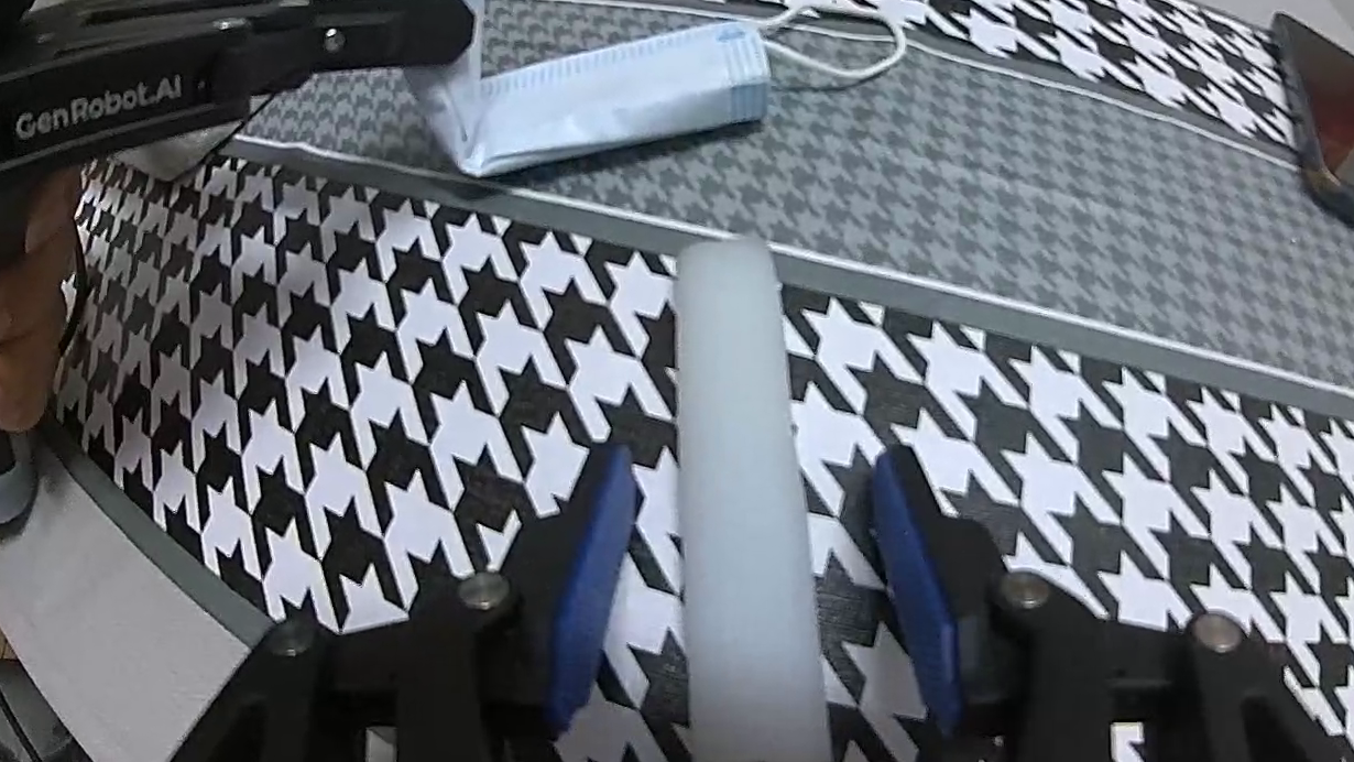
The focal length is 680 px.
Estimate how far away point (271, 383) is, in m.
0.138
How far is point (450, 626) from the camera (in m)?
0.066
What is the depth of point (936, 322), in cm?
15.3
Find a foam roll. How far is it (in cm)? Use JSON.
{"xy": [759, 710], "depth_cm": 9.3}
